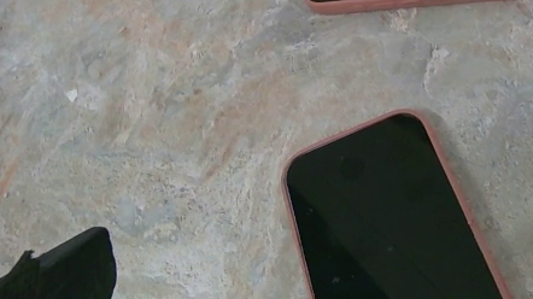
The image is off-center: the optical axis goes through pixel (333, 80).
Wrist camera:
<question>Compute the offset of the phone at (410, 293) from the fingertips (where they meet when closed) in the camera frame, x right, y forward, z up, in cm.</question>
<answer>(2.8, 8.8, -4.8)</answer>
